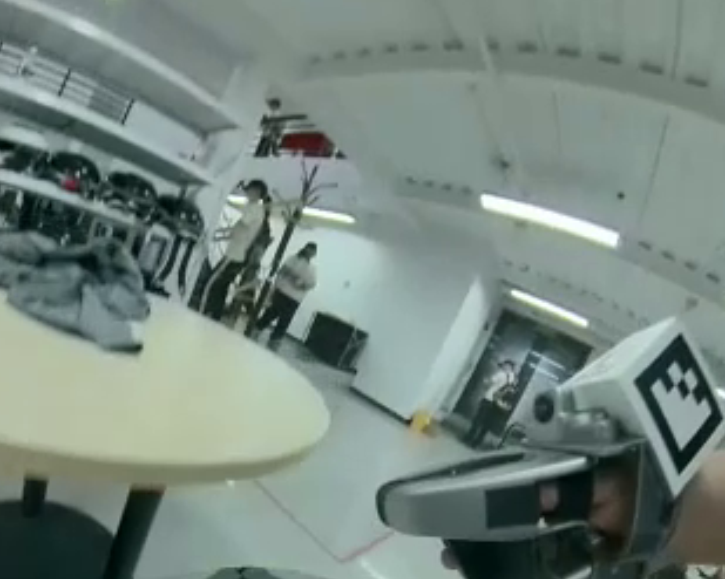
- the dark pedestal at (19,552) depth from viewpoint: 0.448 meters
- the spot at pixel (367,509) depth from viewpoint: 1.884 meters
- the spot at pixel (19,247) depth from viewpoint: 0.494 meters
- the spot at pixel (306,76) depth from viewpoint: 3.030 meters
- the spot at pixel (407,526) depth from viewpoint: 0.161 meters
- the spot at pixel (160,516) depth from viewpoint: 0.939 meters
